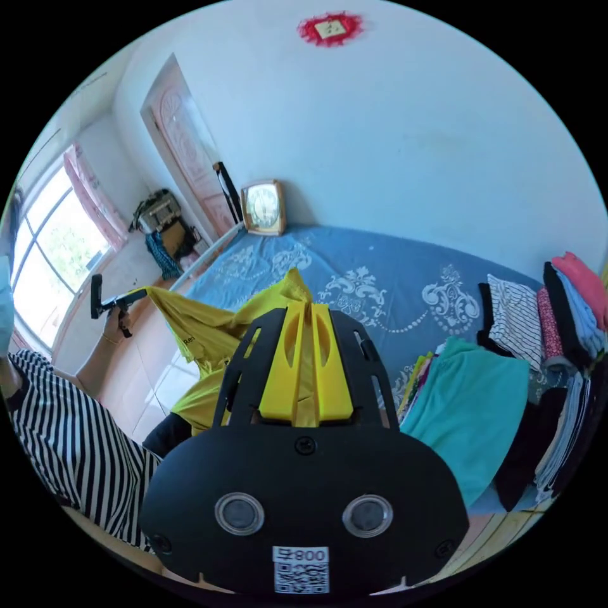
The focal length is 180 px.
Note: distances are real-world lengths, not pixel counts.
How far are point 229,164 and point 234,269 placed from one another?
3.093 feet

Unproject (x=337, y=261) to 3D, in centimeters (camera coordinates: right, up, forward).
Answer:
(18.3, 26.5, 94.4)

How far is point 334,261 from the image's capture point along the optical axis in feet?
3.117

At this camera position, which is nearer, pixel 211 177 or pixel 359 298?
pixel 359 298

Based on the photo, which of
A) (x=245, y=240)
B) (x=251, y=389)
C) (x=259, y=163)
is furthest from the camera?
(x=245, y=240)

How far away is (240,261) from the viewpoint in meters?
1.208

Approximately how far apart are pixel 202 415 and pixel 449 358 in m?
0.844

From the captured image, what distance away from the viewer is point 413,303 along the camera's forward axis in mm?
687

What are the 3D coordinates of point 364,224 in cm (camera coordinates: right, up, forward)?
(38.9, 54.6, 102.7)

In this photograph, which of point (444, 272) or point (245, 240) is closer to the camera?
point (444, 272)

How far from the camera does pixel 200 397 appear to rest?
591 mm

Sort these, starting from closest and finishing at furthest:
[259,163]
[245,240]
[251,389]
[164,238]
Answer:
[251,389]
[259,163]
[245,240]
[164,238]

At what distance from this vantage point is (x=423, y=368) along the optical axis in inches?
19.74

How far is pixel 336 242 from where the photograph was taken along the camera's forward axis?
3.413ft

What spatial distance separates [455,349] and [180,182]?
3017mm

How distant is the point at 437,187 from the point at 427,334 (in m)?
0.718

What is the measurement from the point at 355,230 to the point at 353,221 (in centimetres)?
6.2

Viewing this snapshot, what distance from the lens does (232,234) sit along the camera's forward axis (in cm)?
137.4

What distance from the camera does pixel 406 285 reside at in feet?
2.432

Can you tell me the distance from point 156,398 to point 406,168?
9.683 ft

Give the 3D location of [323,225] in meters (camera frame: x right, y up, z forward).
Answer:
(0.140, 0.613, 1.203)

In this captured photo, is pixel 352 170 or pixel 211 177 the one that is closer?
pixel 352 170

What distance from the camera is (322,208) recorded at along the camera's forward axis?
109.5 cm
